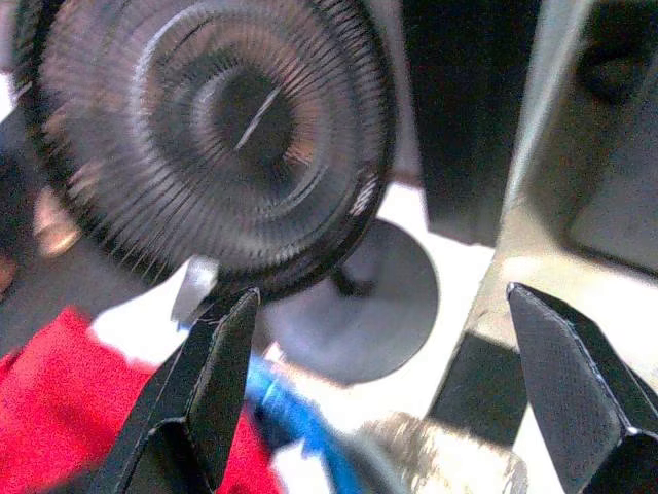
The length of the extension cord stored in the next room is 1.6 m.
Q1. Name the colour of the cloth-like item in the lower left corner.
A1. Bright red

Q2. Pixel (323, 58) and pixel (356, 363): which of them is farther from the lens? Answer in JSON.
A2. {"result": "pixel (356, 363)"}

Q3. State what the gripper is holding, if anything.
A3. The gripper isn't holding anything between its fingers.

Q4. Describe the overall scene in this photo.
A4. A blurry view looks down at a dark fan with a round base standing on a pale floor with a dark patch. A red cloth-like item and something bright blue lie at the lower left, and tall dark and grey objects stand at the upper right. Two dark gripper fingers reach in from the bottom of the view.

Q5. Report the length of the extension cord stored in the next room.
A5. The extension cord is 1.6 m long.

